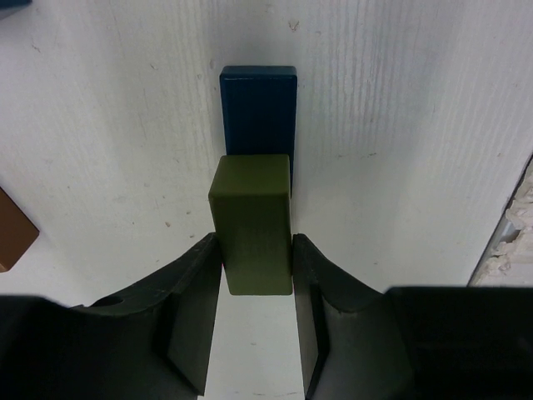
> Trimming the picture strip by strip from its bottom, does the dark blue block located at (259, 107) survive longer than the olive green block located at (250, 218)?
yes
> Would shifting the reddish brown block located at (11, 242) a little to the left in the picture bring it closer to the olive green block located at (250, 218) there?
no
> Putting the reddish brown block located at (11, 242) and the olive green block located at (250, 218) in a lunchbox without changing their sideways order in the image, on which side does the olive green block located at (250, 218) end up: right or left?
right
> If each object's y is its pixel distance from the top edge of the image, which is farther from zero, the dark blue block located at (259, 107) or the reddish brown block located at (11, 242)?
the reddish brown block
